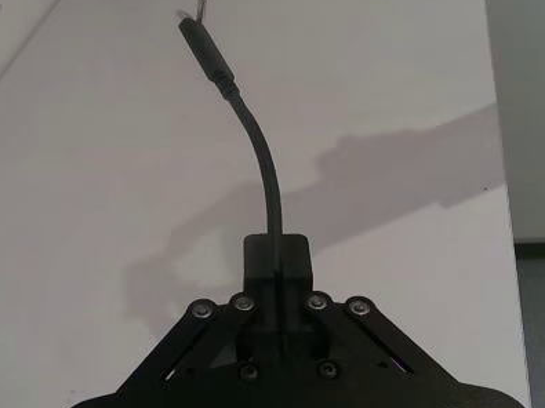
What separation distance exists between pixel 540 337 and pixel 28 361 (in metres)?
0.969

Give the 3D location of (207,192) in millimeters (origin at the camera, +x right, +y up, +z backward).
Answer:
(-49, 9, -410)

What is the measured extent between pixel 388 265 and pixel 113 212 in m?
0.222

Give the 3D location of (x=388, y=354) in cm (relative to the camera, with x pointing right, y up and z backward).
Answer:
(3.1, -4.1, -14.6)

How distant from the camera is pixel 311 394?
125 millimetres

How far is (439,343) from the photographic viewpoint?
0.915 feet

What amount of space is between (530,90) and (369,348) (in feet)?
2.789

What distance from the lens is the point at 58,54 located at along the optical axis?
65.7 centimetres

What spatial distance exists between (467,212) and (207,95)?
0.270 m

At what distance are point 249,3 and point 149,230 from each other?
0.319 meters

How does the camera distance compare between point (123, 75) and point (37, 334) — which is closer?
point (37, 334)

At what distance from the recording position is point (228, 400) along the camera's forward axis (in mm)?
124

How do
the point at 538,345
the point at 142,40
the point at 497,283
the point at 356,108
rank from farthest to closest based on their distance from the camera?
1. the point at 538,345
2. the point at 142,40
3. the point at 356,108
4. the point at 497,283

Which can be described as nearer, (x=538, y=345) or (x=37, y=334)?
(x=37, y=334)

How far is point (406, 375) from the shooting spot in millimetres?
129

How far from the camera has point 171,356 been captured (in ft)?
0.476

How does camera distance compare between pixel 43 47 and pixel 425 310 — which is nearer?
pixel 425 310

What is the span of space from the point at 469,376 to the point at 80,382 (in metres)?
0.225

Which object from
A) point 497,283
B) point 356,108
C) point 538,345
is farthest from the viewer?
point 538,345

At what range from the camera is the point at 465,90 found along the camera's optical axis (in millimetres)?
400

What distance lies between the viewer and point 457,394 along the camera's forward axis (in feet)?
0.408

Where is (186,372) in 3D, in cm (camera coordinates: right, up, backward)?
(-2.2, -4.4, -14.1)

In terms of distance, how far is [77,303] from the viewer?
1.216ft
